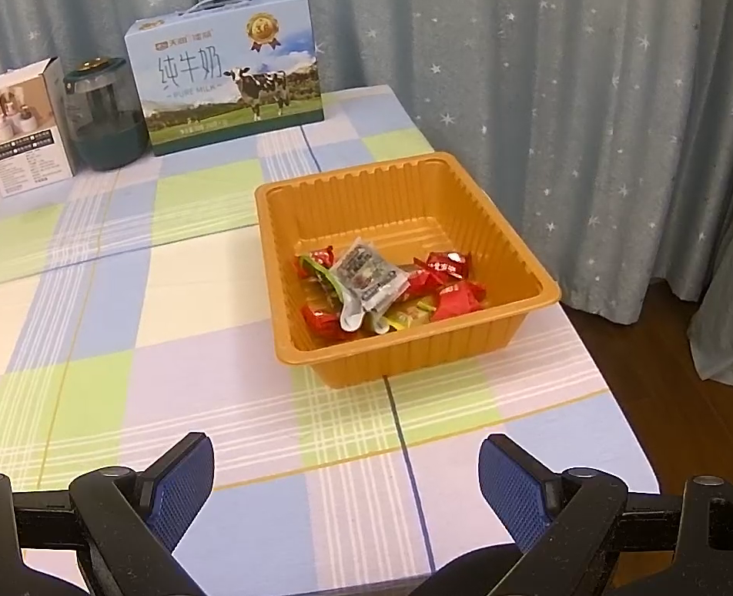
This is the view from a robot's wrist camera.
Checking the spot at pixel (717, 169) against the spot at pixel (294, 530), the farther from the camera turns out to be the spot at pixel (717, 169).
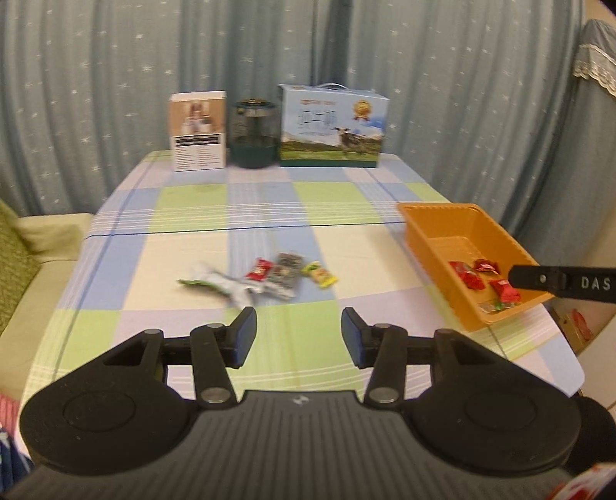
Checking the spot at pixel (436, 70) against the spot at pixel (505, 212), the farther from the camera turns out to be the spot at pixel (505, 212).
